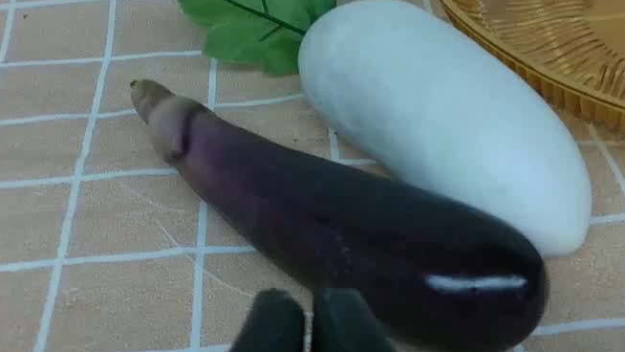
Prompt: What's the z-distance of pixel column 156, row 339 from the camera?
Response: 25.9 cm

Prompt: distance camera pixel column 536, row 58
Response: 33.9 cm

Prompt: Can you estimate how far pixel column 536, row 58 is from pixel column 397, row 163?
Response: 9.8 cm

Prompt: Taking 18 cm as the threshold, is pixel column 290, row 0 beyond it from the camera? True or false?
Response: True

